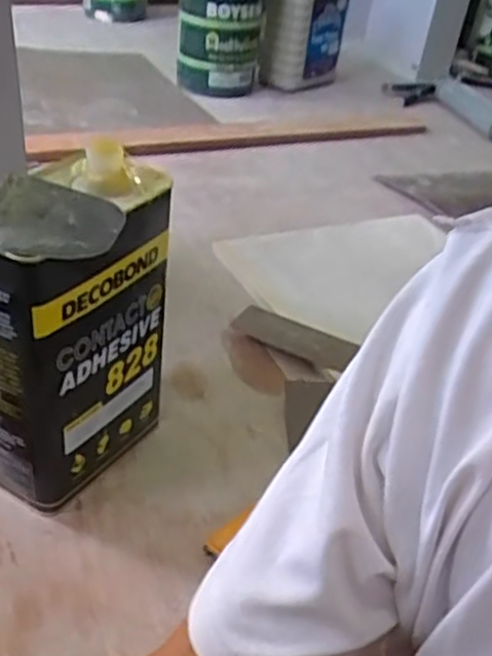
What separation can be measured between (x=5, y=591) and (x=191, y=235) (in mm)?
618

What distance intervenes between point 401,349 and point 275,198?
3.108 feet

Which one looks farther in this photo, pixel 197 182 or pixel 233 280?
pixel 197 182

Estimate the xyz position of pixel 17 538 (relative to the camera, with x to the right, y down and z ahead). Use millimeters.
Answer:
(-188, 172, 549)

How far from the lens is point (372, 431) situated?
261 millimetres

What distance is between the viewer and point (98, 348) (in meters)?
0.535

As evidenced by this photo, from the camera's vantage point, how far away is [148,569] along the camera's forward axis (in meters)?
0.537

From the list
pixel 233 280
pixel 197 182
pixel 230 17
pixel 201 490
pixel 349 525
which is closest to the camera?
pixel 349 525

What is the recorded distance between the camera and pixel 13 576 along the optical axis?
514 millimetres

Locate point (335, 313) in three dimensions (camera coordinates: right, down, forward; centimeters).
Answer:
(10.5, -1.3, 88.1)

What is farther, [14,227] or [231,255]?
[231,255]

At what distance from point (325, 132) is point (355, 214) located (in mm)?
402

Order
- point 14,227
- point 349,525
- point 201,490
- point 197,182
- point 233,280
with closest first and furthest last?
point 349,525 → point 14,227 → point 201,490 → point 233,280 → point 197,182

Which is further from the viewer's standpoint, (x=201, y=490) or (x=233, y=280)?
(x=233, y=280)

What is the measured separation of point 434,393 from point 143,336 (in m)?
0.377

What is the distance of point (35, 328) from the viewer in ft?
1.530

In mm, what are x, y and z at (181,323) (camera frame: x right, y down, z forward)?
(-78, -2, 849)

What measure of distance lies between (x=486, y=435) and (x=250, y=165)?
44.52 inches

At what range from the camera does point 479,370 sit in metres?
0.241

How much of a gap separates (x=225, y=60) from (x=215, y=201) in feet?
2.167

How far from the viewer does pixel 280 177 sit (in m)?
1.278

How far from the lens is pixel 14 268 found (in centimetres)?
44.5

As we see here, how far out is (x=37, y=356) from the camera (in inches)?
19.02
